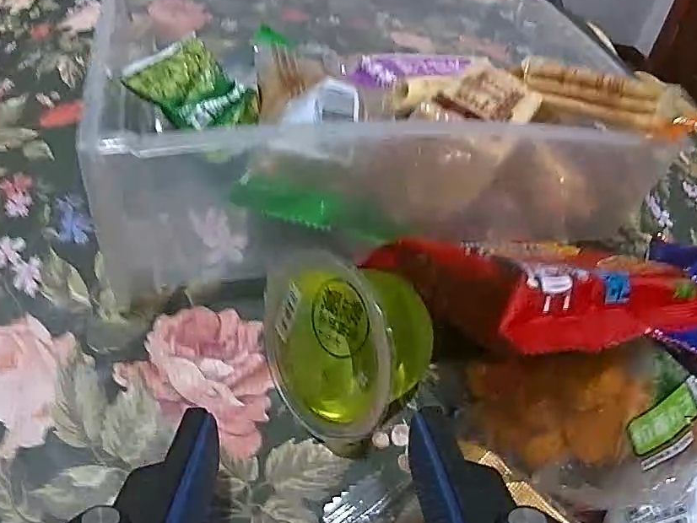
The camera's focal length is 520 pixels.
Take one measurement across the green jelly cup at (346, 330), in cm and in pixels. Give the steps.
Physical span ≈ 5.4 cm
Edge pixels: (280, 391), (404, 279)
Apparent span = √((404 - 280)² + (391 - 279)²) = 167 px
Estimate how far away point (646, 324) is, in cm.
12.0
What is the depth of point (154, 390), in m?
0.17
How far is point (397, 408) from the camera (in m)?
0.17
